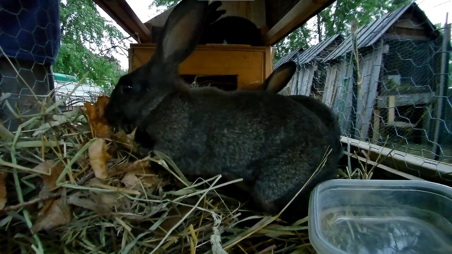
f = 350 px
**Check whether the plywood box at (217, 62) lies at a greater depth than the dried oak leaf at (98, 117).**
yes

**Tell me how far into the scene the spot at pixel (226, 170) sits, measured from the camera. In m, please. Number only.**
0.666

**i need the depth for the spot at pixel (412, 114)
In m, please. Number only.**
0.798

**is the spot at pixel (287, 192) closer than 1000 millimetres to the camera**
yes

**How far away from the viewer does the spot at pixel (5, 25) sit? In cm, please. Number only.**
67.3

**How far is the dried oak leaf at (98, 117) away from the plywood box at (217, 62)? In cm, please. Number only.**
47.6

